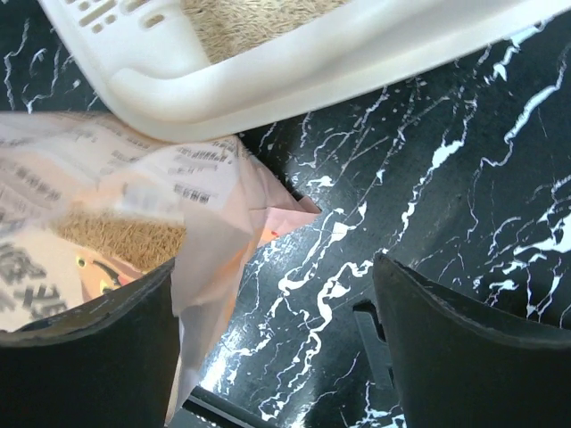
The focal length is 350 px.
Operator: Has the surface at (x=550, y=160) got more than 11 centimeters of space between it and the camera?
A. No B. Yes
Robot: B. Yes
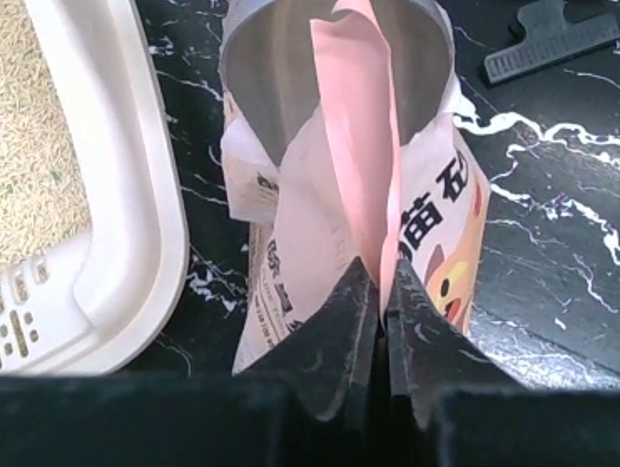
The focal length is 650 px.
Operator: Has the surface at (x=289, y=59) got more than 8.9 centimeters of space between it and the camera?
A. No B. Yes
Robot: B. Yes
